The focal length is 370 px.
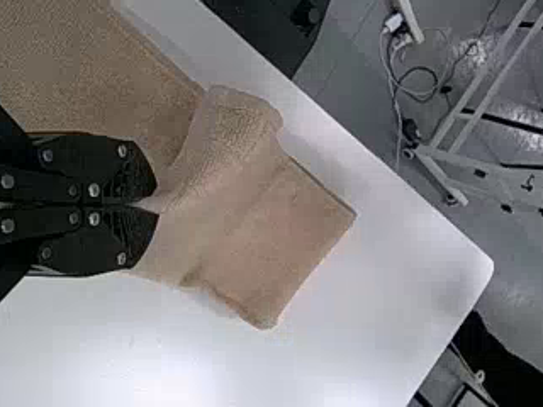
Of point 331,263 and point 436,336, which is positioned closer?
point 331,263

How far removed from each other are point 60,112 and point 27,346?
0.222 m

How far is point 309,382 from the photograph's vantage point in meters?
0.541

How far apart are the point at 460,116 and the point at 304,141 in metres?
1.263

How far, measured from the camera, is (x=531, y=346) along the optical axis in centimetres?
289.9

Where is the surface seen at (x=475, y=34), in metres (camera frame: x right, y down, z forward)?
(0.886, -0.732, 1.553)

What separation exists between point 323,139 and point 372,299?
265 mm

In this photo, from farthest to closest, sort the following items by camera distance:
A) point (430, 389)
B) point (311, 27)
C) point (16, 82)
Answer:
point (430, 389), point (311, 27), point (16, 82)

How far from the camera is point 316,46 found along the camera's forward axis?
4.109 ft

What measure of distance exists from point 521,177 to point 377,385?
2.892 ft

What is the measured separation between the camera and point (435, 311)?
0.625 metres

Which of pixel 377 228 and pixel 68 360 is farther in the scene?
pixel 377 228

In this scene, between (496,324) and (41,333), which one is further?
(496,324)

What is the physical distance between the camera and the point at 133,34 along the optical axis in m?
0.287

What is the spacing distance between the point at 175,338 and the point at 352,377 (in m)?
0.315

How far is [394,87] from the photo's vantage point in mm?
1462

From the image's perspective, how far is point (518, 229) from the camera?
222.4 centimetres

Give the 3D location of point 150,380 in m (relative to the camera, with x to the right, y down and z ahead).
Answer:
(-0.137, 0.200, 0.419)

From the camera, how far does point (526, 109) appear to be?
1880mm

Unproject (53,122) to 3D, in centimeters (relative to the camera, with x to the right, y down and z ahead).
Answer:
(-16.6, -6.2, 28.3)

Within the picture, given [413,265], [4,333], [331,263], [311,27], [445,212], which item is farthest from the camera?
[445,212]

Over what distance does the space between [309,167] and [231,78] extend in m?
0.132

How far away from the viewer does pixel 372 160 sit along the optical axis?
1.495ft
